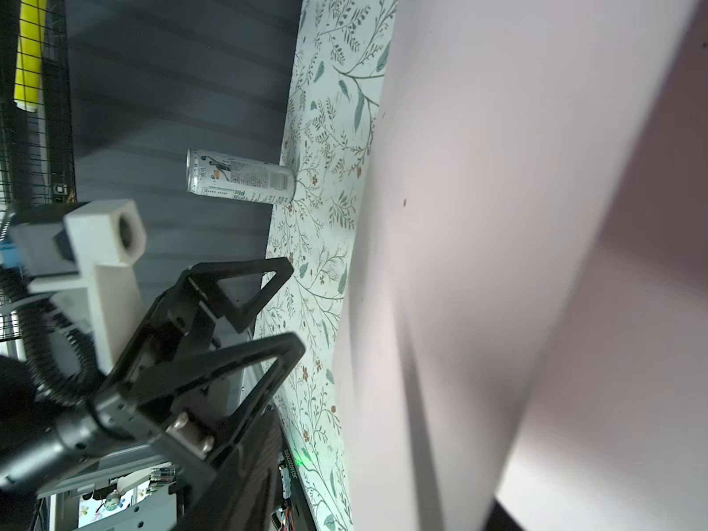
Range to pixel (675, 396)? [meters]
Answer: It's roughly 0.12m from the lens.
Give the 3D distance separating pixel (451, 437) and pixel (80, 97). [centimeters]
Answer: My estimate is 58cm.
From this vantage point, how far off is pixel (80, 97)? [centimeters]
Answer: 40cm or so.
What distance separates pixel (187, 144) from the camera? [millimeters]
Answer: 481mm from the camera.
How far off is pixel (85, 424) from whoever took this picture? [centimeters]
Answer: Approximately 18cm.
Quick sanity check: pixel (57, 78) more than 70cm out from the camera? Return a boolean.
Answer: false
